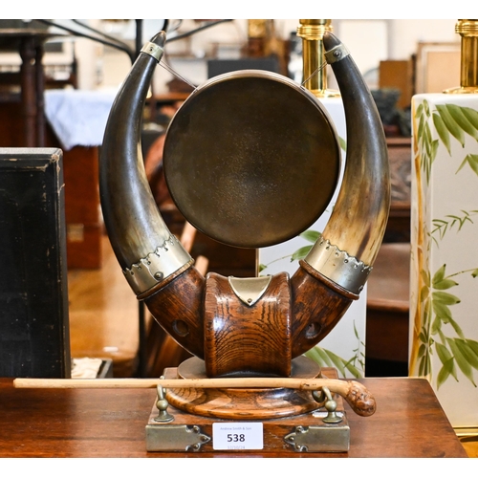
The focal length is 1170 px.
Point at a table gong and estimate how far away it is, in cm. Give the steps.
Pixel: (249, 201)
Edges: (246, 72), (251, 447)
Size in the image = √((251 - 246)² + (447 - 72)²) = 375 px
Real size ≈ 36.1 cm
Depth = focal length × real size / size in the image = 1170 × 36.1 / 375 = 112.6 cm
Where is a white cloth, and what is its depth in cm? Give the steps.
Pixel: (78, 116)
Edges: (45, 114), (107, 117)
Size in the image = √((107 - 45)² + (117 - 114)²) = 62 px
Real size ≈ 14.6 cm
Depth = focal length × real size / size in the image = 1170 × 14.6 / 62 = 275.5 cm
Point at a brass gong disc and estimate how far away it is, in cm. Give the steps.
Pixel: (250, 158)
Edges: (206, 83), (296, 234)
Size in the image = √((296 - 206)² + (234 - 83)²) = 176 px
Real size ≈ 17.0 cm
Depth = focal length × real size / size in the image = 1170 × 17.0 / 176 = 113.0 cm
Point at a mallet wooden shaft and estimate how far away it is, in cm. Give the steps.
Pixel: (335, 386)
Edges: (13, 380), (372, 398)
Size in the image = √((372 - 13)² + (398 - 380)²) = 359 px
Real size ≈ 33.8 cm
Depth = focal length × real size / size in the image = 1170 × 33.8 / 359 = 110.2 cm
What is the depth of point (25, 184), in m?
1.29
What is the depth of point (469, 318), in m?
1.32
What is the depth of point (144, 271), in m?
1.13
